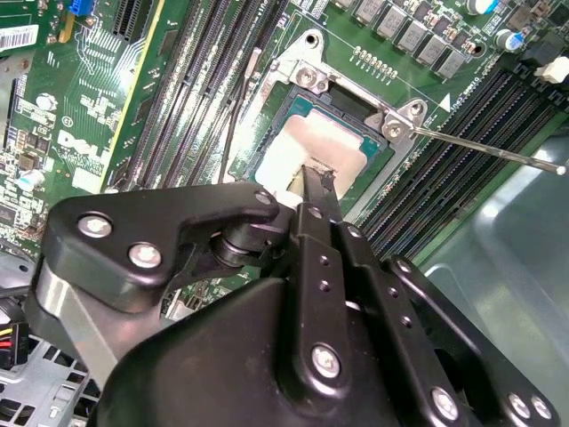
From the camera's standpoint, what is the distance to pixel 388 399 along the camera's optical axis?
71 millimetres

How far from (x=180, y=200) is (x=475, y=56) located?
5.34 inches

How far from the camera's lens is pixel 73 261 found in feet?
0.214

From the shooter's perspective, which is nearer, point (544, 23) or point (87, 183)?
point (544, 23)

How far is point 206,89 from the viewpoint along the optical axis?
15.5 cm

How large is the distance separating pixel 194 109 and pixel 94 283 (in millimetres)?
111

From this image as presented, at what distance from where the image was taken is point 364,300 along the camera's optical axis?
0.093 meters

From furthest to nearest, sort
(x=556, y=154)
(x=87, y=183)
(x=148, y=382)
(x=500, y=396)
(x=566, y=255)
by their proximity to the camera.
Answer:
(x=87, y=183) → (x=556, y=154) → (x=566, y=255) → (x=500, y=396) → (x=148, y=382)

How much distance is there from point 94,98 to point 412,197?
0.525 ft

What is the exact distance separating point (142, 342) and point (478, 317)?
15.2 centimetres

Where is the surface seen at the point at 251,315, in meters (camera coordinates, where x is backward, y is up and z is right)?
(-0.074, -0.022, -0.007)

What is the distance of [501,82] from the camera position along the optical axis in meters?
0.148

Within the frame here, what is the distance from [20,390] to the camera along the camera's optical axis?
21.5 centimetres

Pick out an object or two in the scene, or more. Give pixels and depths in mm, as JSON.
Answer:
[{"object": "thin locking lever", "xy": [488, 149], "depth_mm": 116}]

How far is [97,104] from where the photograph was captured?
0.162m

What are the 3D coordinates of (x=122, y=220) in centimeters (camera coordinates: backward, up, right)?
(-7.5, -0.2, -3.5)

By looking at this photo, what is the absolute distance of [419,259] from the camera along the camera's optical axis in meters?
0.201

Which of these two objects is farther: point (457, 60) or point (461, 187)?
point (461, 187)
